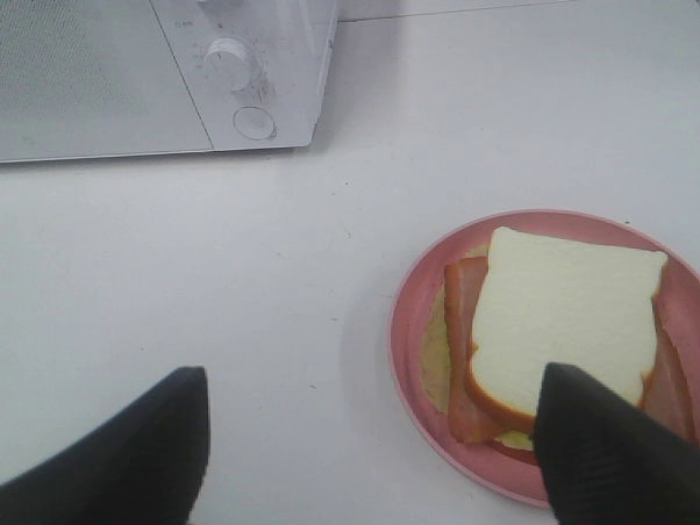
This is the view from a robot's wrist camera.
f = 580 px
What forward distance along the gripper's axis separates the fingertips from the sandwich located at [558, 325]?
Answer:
203 mm
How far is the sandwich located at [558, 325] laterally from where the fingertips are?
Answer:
114 mm to the right
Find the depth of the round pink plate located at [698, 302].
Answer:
370 mm
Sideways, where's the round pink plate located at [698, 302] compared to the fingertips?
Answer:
211 mm to the right
